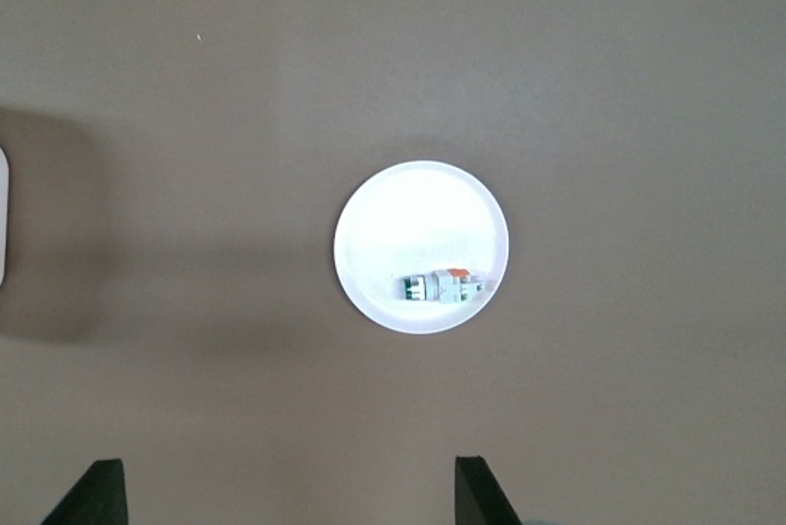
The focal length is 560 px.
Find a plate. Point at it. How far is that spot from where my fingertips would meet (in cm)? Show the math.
Where the fingertips would meet: pixel (290, 466), depth ≈ 16.4 cm
Plate: pixel (421, 217), depth ≈ 60.1 cm
Forward = object depth - fingertip depth = 60.1 - 16.4 = 43.7 cm
Right of the fingertips ≈ 11.2 cm
Down from the fingertips ≈ -10.8 cm
Distance = sqrt(forward^2 + right^2 + down^2) = sqrt(43.7^2 + 11.2^2 + (-10.8)^2) = 46.4 cm
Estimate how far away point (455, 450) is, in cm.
64.7
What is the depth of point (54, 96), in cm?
59.3
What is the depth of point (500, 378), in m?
0.631
